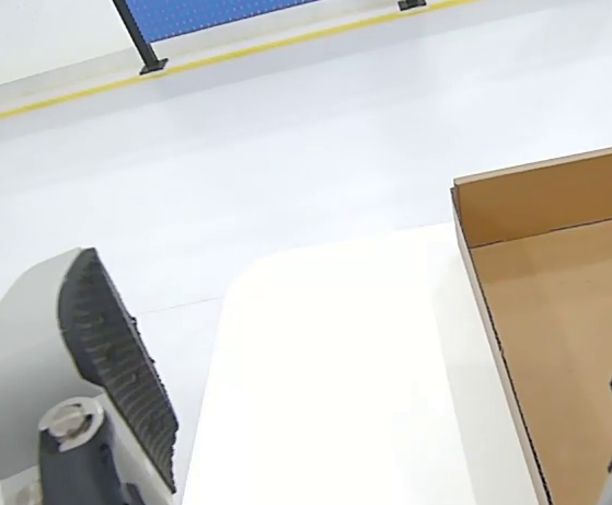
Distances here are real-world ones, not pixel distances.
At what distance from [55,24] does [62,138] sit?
0.685 meters

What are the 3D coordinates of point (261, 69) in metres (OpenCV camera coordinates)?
(-0.198, -0.818, 2.411)

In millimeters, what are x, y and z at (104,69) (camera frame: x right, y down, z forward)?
(-1035, -943, 2846)

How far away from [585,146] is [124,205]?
4.977ft

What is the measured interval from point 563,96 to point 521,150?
1.083 ft

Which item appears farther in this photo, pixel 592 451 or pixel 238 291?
pixel 238 291

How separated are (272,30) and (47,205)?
1391mm

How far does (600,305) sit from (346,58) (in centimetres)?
213.7

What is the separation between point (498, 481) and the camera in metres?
0.281

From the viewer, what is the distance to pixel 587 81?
5.665 ft

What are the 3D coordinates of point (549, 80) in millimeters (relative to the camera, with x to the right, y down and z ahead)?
(860, -613, 1785)

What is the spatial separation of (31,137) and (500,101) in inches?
79.93

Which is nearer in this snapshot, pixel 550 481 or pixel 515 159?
pixel 550 481

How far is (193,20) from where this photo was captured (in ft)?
8.819

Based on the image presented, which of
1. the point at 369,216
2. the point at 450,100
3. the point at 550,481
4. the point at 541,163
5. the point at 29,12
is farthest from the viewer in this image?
the point at 29,12

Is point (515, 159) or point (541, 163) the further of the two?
point (515, 159)

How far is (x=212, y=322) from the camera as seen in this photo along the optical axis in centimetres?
138.6

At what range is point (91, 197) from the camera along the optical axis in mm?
1979

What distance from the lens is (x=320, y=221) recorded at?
155.6 centimetres

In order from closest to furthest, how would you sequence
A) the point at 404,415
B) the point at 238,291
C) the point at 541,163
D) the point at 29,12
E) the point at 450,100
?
the point at 404,415 < the point at 541,163 < the point at 238,291 < the point at 450,100 < the point at 29,12

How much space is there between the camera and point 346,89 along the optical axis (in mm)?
2096

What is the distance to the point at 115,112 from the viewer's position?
2450 millimetres

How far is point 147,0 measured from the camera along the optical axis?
102.82 inches
